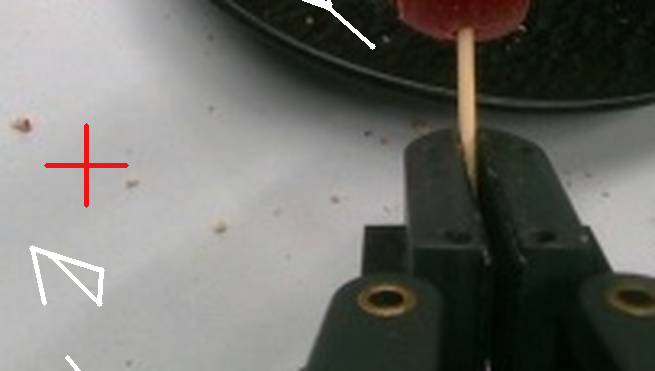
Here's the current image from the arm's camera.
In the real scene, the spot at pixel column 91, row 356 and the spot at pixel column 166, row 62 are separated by 8 centimeters, point to point.
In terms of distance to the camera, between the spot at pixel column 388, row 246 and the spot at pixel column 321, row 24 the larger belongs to the spot at pixel column 321, row 24.
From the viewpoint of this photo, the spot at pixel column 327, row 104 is 18 centimeters away.
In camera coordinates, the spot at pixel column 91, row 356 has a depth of 14 centimeters.
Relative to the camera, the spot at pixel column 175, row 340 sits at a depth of 15 centimeters.
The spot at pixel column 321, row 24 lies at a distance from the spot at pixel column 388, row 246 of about 9 centimeters.
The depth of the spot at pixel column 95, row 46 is 19 centimeters.
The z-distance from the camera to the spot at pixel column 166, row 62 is 19 centimeters.
